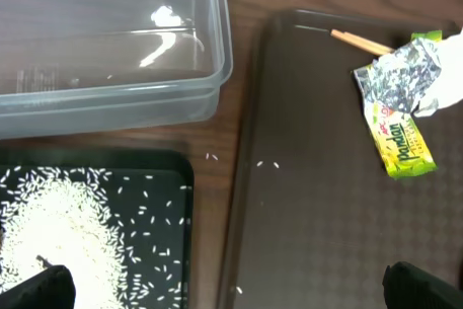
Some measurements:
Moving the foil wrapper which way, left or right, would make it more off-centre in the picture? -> right
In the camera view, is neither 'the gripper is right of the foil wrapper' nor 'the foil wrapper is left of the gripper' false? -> no
